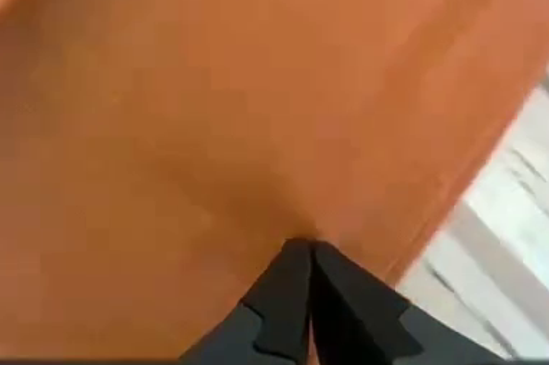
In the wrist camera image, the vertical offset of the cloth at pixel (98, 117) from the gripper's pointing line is 31 mm up.
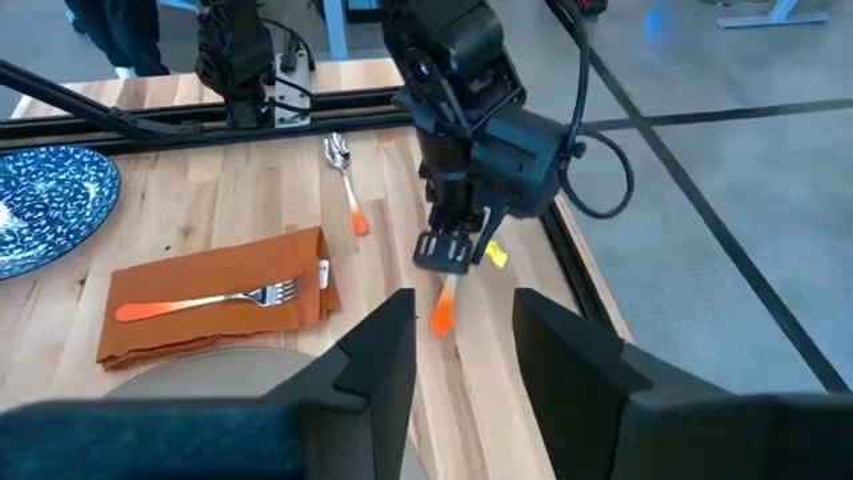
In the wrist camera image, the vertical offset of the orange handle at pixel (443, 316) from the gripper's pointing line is 181 mm down.
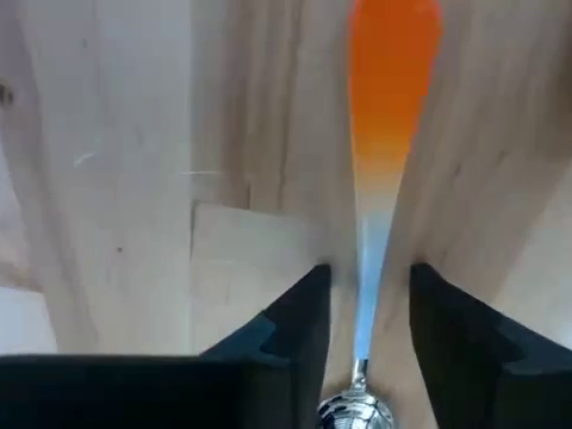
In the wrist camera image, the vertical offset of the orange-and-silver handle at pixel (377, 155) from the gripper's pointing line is 41 mm up.
